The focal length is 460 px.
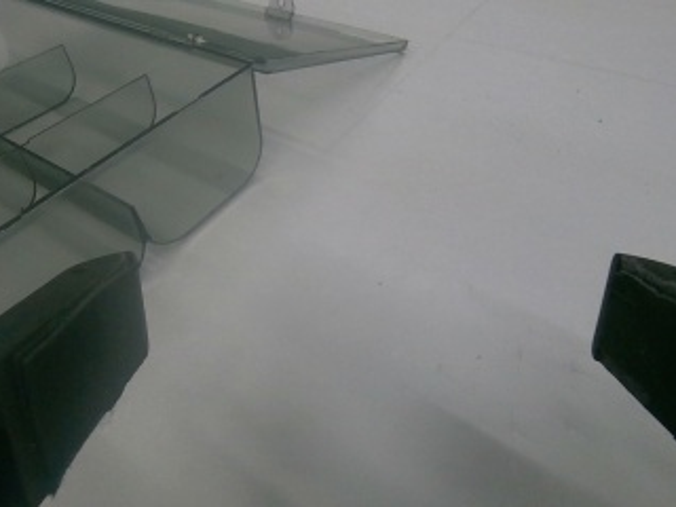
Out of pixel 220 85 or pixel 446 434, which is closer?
pixel 446 434

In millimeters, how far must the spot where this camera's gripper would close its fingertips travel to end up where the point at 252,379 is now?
44

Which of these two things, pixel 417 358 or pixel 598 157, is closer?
pixel 417 358

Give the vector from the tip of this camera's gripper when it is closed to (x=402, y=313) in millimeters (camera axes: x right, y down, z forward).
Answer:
(12, 12, 27)

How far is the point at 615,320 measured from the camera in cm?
8.3

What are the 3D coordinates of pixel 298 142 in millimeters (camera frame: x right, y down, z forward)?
(-17, -48, 198)

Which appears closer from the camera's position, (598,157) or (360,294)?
(360,294)

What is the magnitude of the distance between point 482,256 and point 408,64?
0.136m

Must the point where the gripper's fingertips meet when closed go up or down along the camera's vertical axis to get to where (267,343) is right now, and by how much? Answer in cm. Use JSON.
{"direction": "down", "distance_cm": 2.0}

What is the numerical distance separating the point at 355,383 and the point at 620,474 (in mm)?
66

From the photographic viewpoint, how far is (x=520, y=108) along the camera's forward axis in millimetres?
216

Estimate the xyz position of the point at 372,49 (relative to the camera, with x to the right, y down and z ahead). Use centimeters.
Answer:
(1.9, -11.4, 25.6)

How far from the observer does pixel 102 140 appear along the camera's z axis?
0.187 meters

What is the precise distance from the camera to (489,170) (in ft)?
0.608

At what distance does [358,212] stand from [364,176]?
0.021 m

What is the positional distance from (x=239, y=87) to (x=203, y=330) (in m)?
0.080

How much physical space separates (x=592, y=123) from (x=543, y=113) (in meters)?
0.021

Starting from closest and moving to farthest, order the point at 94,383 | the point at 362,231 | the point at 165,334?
the point at 94,383
the point at 165,334
the point at 362,231

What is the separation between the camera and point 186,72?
17.4 cm

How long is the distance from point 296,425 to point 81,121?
14.4 centimetres

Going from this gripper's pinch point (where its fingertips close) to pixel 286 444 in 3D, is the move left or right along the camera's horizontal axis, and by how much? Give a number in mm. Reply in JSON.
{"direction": "left", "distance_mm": 20}

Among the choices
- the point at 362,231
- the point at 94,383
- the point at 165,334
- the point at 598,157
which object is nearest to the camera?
the point at 94,383

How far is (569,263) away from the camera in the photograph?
0.502 feet

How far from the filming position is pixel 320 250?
157 millimetres

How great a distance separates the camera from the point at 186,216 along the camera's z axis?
0.159 meters

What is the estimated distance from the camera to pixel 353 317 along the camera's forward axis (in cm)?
13.9

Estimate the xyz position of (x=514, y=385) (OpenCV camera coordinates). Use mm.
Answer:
(48, 36, 124)
